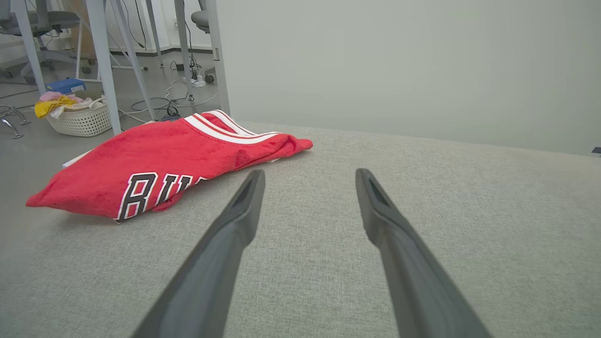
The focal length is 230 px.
Q1. depth of the spot at (399, 115)
Give it in m. Digits only.
A1. 0.656

Q2. What's the straight distance from the spot at (418, 279) over to the spot at (290, 275)? Give it in m. Digits only.
A2. 0.169

Q3. Depth to the spot at (219, 46), please. Give it in m. Digits only.
A3. 0.629

Q4. Estimate how far the spot at (399, 115) lies from the spot at (494, 130) in the physical scene. Give it in m. Digits only.
A4. 0.276

